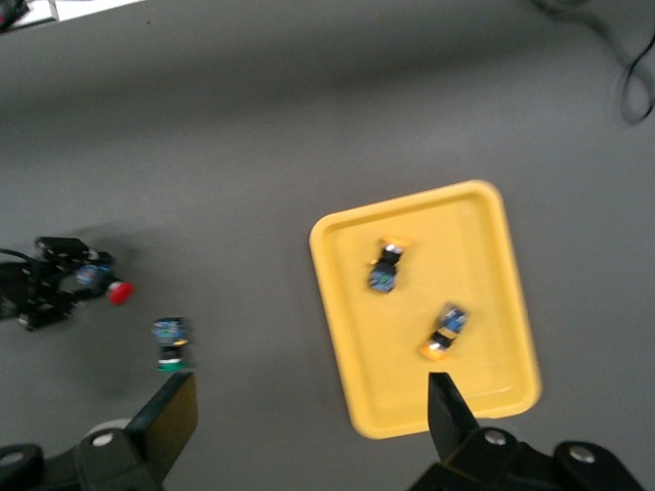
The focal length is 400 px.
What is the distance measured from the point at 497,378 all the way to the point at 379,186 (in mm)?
329

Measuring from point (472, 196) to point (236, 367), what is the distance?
1.419 ft

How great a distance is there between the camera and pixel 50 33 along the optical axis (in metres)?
0.605

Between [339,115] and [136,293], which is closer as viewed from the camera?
[339,115]

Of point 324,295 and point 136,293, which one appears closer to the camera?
point 324,295

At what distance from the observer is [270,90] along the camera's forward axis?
1.895 feet

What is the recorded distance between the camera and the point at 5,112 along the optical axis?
0.621 meters

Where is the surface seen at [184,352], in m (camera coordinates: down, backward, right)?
(0.166, -0.622, -0.229)

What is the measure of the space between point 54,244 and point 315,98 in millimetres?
427

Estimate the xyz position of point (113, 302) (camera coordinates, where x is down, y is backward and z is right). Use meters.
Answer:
(0.084, -0.597, -0.330)

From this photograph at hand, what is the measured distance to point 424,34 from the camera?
0.551 m

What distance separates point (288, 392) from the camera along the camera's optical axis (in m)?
0.609

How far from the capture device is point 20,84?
0.615 metres

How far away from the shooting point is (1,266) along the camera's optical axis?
20.67 inches

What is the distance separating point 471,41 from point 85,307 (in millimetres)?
710

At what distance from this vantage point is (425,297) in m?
0.574

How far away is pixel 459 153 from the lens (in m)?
0.558

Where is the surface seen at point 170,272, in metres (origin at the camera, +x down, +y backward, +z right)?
(0.040, -0.614, -0.249)

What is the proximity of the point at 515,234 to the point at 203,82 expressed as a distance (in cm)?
50.6

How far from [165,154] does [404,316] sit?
1.426 feet

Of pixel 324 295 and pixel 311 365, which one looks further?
pixel 311 365
